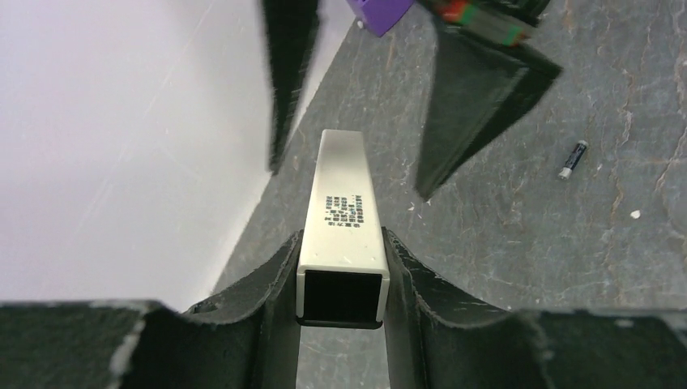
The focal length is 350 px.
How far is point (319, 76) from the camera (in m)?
0.730
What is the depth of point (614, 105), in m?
0.350
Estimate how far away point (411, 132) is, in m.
0.505
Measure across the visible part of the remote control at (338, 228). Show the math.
Physical size ≈ 2.7 cm
Edge pixels: (305, 227), (381, 231)
Size in pixels = √((381 - 305)² + (231 - 227)²) = 76 px
